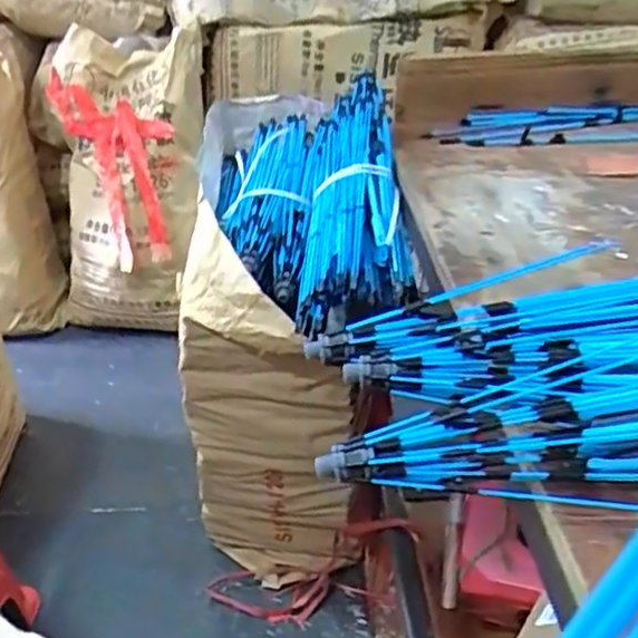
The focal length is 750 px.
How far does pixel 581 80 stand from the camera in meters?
1.165

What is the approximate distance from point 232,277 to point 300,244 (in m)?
0.130

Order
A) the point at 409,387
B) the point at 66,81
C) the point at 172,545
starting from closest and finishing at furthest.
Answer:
1. the point at 409,387
2. the point at 172,545
3. the point at 66,81

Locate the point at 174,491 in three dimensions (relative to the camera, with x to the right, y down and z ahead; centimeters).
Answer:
(-33.3, 39.7, 167.0)

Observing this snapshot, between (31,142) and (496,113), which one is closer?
(496,113)

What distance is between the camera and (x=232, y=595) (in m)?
1.395

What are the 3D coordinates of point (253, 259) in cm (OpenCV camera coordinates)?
(-8.8, -7.8, 101.0)

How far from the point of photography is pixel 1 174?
2.149 metres

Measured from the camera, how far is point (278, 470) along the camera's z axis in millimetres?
1222

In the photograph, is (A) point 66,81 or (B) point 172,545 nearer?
(B) point 172,545

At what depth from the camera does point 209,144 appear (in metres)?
1.263

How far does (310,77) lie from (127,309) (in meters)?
0.864

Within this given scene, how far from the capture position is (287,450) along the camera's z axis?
3.880 feet

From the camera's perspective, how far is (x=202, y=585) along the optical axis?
4.644ft

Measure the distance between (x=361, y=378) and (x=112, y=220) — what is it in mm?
1723

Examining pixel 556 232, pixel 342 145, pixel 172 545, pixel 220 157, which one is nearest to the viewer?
pixel 556 232

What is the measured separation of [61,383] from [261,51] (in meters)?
1.136

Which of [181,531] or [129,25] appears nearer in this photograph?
[181,531]

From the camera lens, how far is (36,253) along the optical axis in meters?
2.313

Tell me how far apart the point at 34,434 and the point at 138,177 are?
744 millimetres

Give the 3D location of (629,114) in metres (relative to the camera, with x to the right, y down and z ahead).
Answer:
(0.446, -0.290, 1.169)

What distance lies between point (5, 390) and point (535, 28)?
1.743 metres

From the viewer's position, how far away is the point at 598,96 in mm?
1191
